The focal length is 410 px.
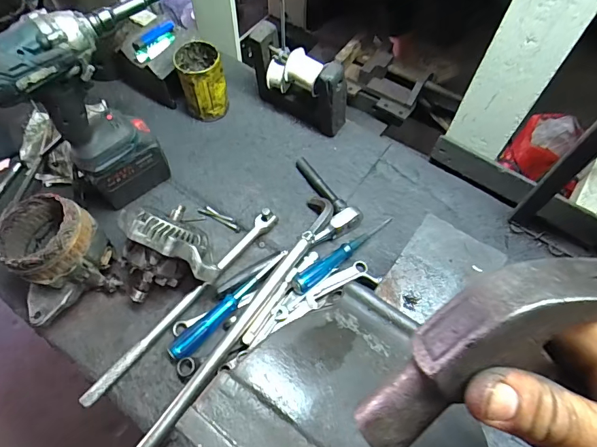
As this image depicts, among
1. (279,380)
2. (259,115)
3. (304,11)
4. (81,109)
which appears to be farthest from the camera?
(304,11)

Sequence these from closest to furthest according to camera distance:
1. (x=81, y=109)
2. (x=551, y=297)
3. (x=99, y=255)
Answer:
(x=551, y=297), (x=81, y=109), (x=99, y=255)

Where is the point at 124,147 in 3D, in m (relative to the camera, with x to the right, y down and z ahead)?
(-0.246, -0.108, 0.576)

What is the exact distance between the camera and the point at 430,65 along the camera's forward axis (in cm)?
211.4

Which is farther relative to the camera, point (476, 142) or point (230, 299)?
point (476, 142)

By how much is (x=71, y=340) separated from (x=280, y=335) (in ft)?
1.29

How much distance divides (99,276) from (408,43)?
1.92m

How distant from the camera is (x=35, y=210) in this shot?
56.6cm

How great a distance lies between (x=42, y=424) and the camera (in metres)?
1.18

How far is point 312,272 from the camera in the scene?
0.56 metres

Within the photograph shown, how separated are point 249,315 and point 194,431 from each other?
0.29 m

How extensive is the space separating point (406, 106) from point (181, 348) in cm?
74.7

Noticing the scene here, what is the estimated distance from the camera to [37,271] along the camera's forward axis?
514 millimetres

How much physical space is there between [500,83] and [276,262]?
48.9cm

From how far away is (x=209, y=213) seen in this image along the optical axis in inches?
25.61

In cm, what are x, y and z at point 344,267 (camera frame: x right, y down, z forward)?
(6.8, 6.5, 60.9)

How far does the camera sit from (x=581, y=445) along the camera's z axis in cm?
14.3

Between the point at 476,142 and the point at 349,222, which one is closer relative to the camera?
the point at 349,222

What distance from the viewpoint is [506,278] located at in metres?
0.16

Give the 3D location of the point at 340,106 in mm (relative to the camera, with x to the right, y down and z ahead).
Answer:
(69, -195, 677)

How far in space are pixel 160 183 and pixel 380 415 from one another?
0.59 m

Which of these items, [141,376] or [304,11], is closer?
[141,376]

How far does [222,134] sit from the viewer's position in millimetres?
735
